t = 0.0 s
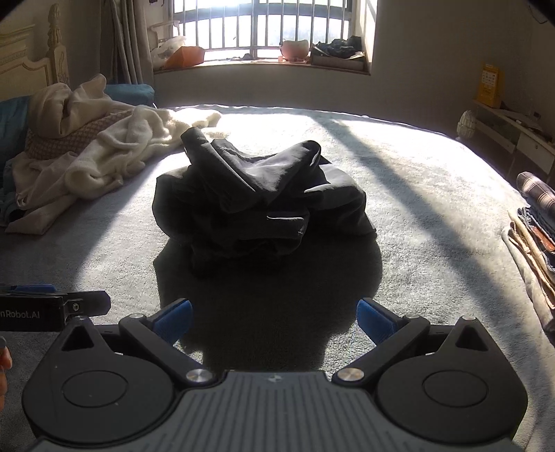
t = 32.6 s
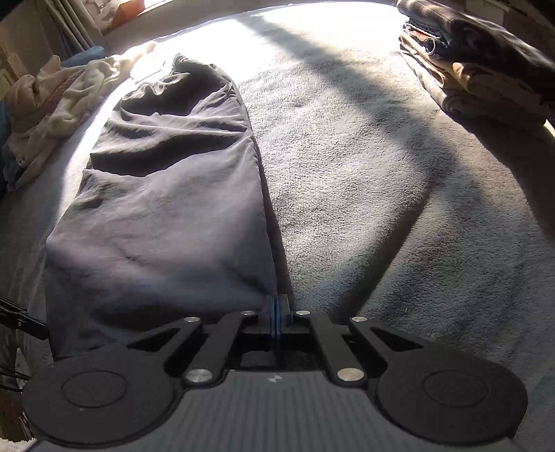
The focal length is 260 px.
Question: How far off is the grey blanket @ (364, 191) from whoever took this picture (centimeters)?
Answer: 23.1 cm

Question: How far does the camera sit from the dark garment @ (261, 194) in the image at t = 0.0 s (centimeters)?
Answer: 23.9 cm

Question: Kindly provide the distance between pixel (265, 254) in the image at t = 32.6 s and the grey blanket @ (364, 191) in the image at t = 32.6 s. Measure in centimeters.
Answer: 11.0 cm

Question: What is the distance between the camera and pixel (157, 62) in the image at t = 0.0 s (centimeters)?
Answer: 139.6 cm

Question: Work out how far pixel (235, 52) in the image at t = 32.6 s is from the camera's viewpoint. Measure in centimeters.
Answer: 45.9 cm

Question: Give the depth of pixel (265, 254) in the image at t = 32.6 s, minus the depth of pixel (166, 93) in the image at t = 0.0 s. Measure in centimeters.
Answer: -125.6 cm

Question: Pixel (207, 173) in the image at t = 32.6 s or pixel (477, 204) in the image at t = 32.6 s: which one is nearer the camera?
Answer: pixel (477, 204) in the image at t = 32.6 s

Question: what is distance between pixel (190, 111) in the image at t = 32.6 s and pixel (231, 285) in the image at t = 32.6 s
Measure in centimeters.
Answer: 28.2 cm

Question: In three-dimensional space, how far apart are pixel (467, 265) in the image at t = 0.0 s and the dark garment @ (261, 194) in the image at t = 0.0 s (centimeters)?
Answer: 30.6 cm

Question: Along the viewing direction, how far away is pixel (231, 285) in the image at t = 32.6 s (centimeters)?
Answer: 20.5 cm

